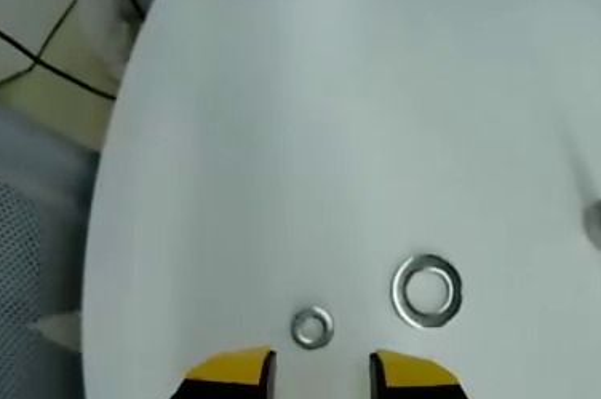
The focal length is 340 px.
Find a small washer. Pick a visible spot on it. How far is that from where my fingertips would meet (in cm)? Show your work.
Where the fingertips would meet: pixel (318, 362), depth ≈ 12.5 cm
Small washer: pixel (315, 315), depth ≈ 14.6 cm
Ahead = object depth − fingertip depth = 14.6 − 12.5 = 2.1 cm
Right of the fingertips ≈ -0.1 cm
Down from the fingertips ≈ -1.4 cm
Distance = √(ahead² + right² + down²) = √(2.1² + (-0.1)² + (-1.4)²) = 2.5 cm
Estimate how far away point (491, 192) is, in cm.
16.6
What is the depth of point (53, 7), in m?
1.46
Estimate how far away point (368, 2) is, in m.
0.23
